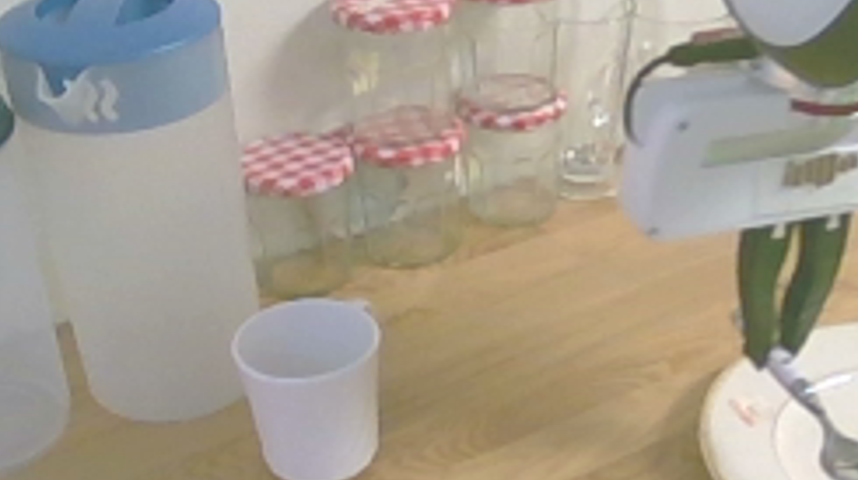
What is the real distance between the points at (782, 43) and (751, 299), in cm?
25.8
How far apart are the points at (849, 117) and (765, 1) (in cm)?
17.0
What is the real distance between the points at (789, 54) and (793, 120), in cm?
16.0
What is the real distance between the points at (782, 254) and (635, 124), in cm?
12.1
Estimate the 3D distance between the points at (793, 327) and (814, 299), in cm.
2.2
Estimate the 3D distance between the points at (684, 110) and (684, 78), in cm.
1.7
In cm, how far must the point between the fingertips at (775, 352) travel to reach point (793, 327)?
2.2
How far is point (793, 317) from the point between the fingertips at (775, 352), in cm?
2.7
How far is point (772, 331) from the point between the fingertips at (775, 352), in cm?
2.8
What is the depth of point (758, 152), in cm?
68.2
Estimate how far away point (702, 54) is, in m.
0.652
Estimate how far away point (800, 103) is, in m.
0.667
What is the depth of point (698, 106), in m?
0.652
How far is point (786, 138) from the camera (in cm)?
68.2
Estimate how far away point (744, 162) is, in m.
0.680
